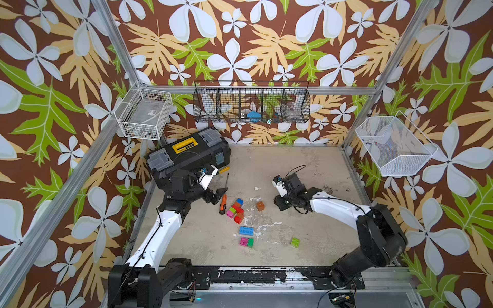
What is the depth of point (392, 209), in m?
0.863
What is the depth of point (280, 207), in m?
0.813
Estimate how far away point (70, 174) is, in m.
0.574
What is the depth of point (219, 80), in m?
0.925
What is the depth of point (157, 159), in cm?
91.8
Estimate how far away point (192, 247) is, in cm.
83.7
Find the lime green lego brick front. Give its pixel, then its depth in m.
(295, 242), 0.837 m
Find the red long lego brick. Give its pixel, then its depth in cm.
(238, 209), 92.3 cm
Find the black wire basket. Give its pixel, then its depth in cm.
(264, 102), 98.7 cm
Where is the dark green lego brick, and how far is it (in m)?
(250, 242), 0.835 m
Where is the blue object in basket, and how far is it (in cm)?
(254, 116), 96.1 cm
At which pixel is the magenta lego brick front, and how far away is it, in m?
(243, 242), 0.835 m
